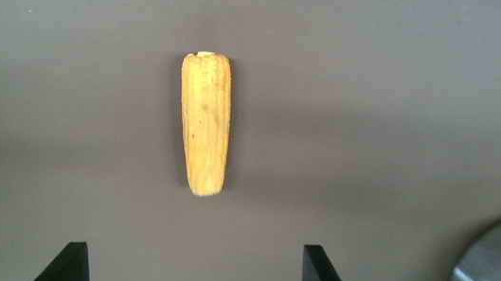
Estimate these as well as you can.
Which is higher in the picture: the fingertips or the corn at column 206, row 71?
the corn at column 206, row 71
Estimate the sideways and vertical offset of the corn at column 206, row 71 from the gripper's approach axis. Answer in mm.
3 millimeters to the left / 85 millimeters up
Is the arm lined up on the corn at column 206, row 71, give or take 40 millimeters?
no
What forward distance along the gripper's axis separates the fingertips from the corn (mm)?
206 millimeters
